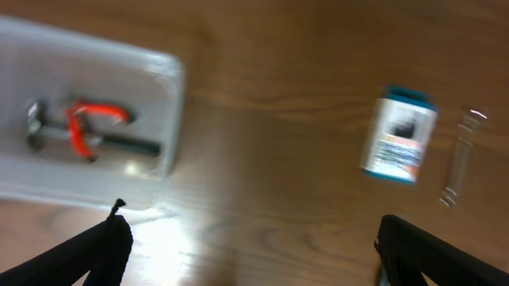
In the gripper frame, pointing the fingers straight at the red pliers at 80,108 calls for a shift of 25 centimeters to the left and 4 centimeters down.
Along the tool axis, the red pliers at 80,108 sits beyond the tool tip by 28 centimeters.
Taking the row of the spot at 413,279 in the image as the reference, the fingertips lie above it.
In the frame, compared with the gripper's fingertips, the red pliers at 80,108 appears higher.
